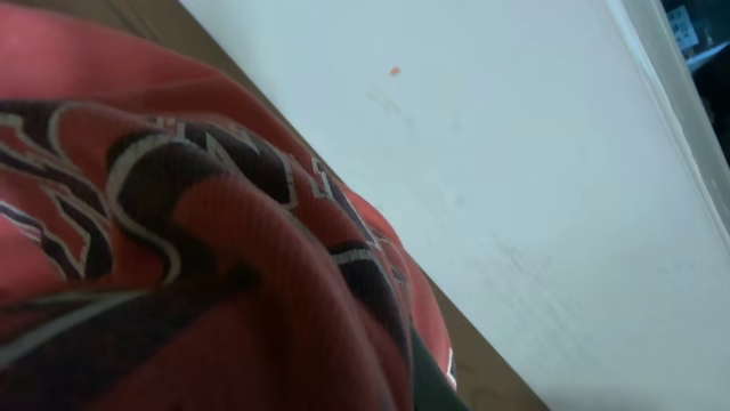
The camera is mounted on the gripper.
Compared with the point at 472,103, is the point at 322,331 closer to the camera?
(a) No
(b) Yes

b

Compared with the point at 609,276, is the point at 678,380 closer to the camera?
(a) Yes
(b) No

b

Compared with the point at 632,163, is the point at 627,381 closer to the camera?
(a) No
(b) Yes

a

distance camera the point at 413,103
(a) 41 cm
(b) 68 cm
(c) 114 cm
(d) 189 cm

a

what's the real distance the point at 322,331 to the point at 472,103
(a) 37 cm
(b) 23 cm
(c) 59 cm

a

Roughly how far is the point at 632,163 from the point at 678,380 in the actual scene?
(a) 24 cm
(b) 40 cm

b

